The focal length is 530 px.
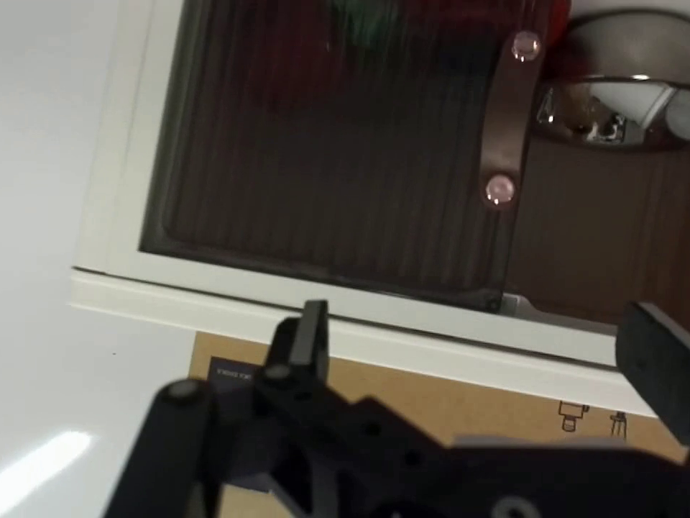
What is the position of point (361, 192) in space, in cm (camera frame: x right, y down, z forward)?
(0.9, -3.7, 29.0)

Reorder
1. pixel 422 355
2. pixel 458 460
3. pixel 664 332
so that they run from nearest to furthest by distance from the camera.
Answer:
pixel 458 460 < pixel 664 332 < pixel 422 355

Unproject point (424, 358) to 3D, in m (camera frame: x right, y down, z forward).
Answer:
(0.043, 0.053, 0.279)

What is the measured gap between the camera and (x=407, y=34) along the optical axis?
0.955ft

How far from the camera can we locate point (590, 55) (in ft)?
1.29

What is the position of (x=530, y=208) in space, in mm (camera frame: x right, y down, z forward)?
(200, -54, 559)

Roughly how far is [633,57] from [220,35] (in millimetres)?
289

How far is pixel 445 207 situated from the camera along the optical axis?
283 millimetres

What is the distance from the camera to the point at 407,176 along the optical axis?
0.29 metres

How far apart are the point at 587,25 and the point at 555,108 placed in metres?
0.08

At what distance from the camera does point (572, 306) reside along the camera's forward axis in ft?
1.82

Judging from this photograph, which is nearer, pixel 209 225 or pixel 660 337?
pixel 660 337

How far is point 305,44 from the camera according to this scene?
297 mm

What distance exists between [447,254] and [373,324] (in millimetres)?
55

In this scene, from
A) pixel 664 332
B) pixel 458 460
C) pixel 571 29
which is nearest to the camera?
pixel 458 460

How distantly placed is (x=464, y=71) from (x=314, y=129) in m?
0.09

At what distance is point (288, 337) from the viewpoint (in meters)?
0.14

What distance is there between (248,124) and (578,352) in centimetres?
21.6

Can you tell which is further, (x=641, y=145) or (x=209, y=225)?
(x=641, y=145)

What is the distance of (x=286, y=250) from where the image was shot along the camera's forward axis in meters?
0.29

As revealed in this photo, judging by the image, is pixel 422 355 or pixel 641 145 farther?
pixel 641 145

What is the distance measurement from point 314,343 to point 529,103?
0.20 meters

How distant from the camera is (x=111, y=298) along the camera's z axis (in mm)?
283
